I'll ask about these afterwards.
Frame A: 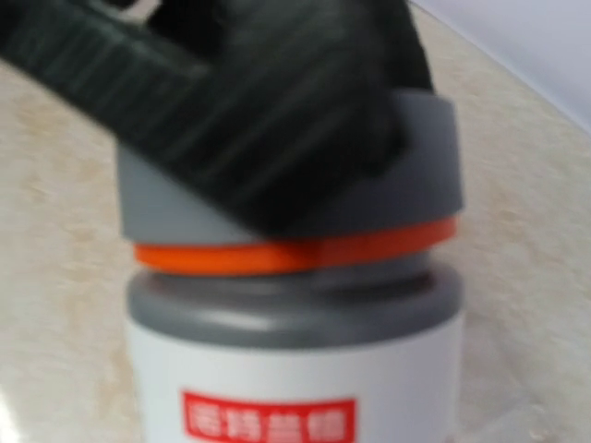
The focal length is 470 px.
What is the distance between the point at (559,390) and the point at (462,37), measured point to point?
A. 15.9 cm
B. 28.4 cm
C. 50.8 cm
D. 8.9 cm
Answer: C.
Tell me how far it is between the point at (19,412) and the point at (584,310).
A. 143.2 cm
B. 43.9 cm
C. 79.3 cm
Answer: B.
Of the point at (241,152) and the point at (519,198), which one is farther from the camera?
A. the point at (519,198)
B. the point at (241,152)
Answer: A.
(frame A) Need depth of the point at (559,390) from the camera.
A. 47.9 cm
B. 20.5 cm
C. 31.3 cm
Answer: C.
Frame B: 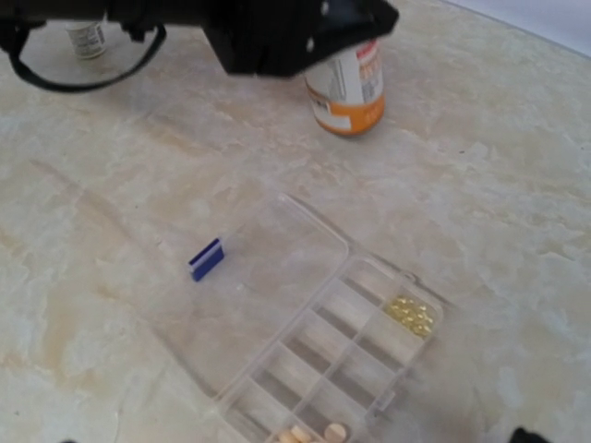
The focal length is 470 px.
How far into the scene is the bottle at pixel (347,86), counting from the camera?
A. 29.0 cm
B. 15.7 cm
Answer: A.
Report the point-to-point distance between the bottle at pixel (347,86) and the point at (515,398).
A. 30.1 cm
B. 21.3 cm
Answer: B.
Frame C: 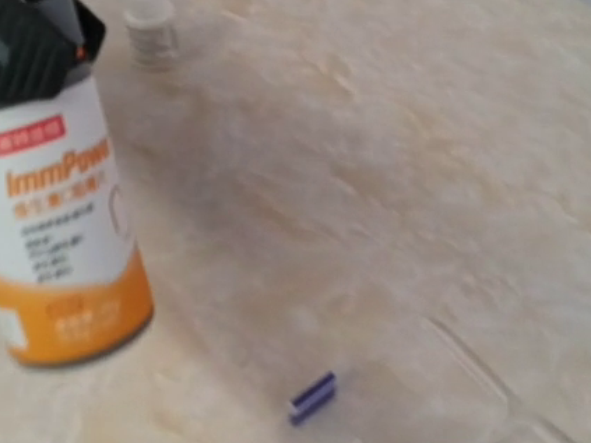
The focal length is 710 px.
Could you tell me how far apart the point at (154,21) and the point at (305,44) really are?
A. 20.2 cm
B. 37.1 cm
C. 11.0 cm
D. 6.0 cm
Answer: C.
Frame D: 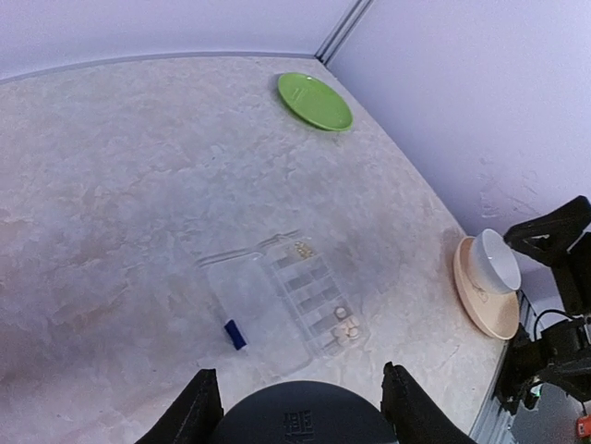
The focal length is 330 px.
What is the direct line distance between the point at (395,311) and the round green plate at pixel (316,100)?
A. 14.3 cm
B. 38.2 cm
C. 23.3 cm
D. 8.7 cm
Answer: B.
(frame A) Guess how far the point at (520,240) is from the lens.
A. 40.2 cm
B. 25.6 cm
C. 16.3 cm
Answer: A.
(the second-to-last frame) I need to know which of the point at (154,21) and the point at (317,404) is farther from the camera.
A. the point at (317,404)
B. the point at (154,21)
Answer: B.
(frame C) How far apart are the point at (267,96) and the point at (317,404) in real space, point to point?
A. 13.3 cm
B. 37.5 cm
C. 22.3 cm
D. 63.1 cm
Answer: C.
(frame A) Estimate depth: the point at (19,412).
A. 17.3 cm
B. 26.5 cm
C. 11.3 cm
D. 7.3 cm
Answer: B.
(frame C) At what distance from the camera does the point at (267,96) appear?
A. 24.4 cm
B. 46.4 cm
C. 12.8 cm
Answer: B.
